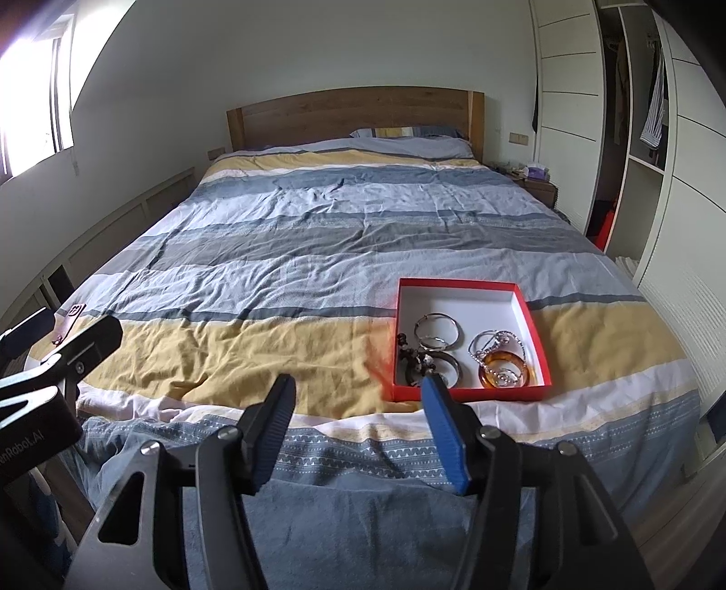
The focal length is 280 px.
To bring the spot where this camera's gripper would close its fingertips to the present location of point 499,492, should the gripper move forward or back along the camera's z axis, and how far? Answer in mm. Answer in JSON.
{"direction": "back", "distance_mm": 80}

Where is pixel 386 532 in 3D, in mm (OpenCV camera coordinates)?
(21, 172, 160)

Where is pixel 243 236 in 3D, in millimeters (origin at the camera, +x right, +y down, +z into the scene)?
(-321, -194, 716)

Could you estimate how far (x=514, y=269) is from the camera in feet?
1.661

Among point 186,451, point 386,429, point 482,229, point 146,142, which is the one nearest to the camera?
point 186,451

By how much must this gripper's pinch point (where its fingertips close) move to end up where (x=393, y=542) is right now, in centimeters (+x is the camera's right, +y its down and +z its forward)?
(2.5, 14.0, 2.2)

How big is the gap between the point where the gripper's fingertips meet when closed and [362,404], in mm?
210

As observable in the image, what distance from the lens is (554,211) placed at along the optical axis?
1.474 m

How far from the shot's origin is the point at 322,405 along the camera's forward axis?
12.56 inches

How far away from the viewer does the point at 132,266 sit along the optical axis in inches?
25.51

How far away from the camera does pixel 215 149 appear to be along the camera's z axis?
69.58 inches

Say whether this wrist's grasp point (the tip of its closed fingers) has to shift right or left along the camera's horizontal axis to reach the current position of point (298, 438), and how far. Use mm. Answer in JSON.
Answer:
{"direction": "left", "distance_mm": 59}

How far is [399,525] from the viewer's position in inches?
6.48

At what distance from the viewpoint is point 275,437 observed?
8.5 cm

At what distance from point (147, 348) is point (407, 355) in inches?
17.78

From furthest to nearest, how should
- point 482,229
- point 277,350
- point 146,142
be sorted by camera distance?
point 146,142 > point 482,229 > point 277,350

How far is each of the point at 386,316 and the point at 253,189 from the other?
3.415 feet

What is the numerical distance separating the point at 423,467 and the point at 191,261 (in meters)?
0.696

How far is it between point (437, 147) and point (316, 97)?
2.954 feet

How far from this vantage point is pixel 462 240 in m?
0.618

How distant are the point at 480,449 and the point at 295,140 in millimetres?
2084

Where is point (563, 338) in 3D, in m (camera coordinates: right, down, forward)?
(0.323, 0.051, 0.352)

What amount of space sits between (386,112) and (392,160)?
56.1cm

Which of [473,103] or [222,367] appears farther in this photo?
[473,103]

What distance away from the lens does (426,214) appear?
2.494 feet

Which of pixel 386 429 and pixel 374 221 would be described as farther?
pixel 374 221

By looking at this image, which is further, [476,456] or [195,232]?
[195,232]
